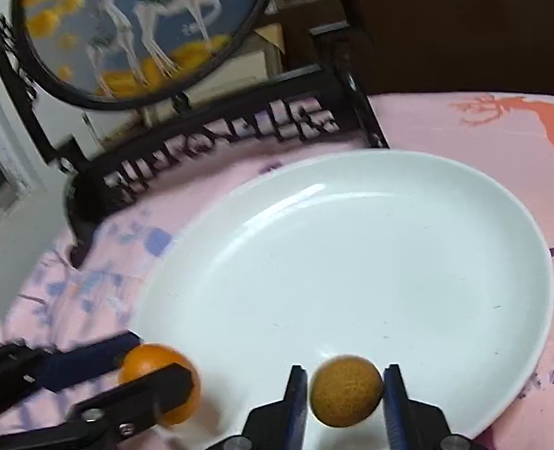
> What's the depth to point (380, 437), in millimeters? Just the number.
136
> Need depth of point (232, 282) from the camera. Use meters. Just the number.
0.263
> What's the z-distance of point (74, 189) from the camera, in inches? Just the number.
16.4
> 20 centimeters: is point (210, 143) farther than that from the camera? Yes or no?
yes
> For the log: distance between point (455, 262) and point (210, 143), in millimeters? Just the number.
300
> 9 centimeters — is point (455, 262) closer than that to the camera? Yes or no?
no
